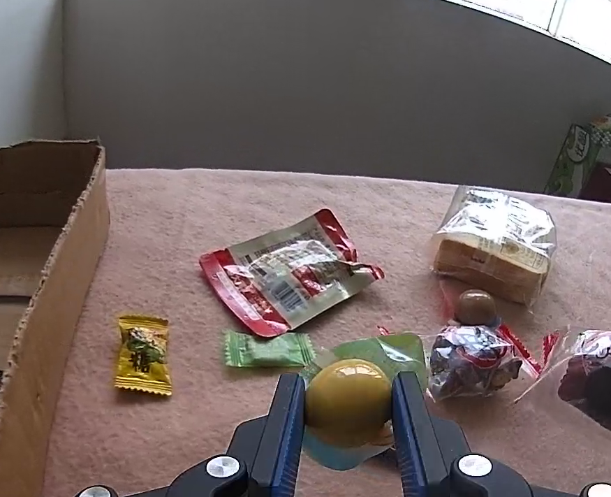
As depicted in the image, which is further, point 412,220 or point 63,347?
point 412,220

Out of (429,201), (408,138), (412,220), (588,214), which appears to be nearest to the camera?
(412,220)

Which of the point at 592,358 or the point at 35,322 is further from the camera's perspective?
the point at 35,322

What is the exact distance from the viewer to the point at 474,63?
76.3 centimetres

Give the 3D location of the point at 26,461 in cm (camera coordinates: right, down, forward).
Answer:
(-10.8, 7.7, 12.2)

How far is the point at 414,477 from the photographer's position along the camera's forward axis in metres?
0.071

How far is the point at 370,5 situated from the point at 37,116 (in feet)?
1.949

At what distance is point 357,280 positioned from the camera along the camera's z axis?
10.52 inches

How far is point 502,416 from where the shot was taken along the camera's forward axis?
0.199 meters

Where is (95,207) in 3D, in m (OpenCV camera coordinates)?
(-0.123, -0.025, 0.230)

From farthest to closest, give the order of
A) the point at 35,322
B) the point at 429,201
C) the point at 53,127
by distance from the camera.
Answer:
the point at 53,127
the point at 429,201
the point at 35,322

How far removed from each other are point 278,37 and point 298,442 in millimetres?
729

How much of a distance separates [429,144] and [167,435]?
82.1cm

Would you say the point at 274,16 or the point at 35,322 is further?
the point at 274,16

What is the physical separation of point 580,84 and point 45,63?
3.602ft

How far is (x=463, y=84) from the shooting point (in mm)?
790

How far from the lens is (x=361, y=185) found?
1.271ft

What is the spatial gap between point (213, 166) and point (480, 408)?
71.6cm

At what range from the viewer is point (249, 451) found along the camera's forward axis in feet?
0.269

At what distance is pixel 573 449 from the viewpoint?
0.181 m

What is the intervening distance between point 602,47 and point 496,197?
6.248ft

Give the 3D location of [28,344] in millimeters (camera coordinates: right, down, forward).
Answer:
(-106, 34, 136)

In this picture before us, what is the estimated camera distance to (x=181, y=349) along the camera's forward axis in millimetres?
216
